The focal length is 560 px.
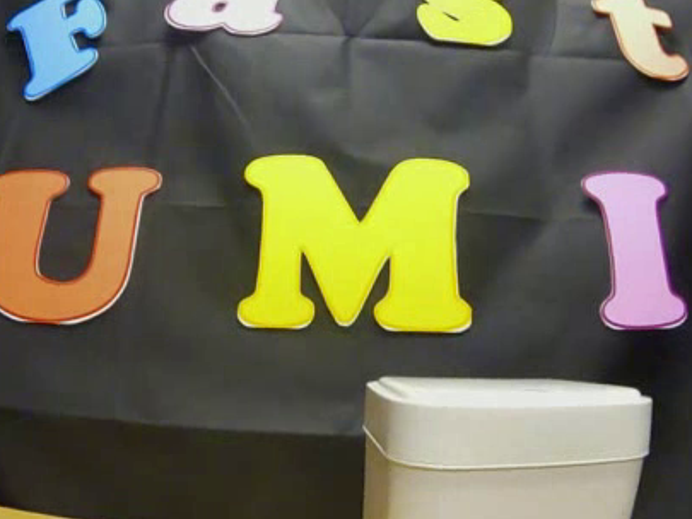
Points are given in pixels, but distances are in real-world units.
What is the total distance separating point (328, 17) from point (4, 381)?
852 mm

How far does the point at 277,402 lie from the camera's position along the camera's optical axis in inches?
27.65

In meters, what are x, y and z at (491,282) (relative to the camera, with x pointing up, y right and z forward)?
(-0.034, 0.211, 0.772)

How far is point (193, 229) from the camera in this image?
30.21 inches

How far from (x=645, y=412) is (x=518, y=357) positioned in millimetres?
440

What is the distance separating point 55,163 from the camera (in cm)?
77.7

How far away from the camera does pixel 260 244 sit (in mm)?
767

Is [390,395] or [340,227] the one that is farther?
[340,227]

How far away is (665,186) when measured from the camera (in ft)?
2.66

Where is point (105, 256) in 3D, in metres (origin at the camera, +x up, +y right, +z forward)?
(0.013, -0.348, 0.741)

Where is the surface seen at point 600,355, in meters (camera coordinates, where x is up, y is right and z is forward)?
(-0.150, 0.383, 0.743)

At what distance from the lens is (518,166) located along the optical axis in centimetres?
81.8

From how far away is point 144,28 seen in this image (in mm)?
859

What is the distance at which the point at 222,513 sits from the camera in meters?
0.65

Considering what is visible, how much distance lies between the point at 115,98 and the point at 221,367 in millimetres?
535

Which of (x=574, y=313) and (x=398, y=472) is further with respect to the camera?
(x=574, y=313)

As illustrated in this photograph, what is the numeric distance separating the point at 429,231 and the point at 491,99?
0.29m

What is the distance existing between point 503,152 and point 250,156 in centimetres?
38.7

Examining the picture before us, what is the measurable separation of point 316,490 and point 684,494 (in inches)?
23.63

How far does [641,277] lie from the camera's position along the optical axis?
2.506 ft

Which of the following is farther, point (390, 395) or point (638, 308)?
point (638, 308)
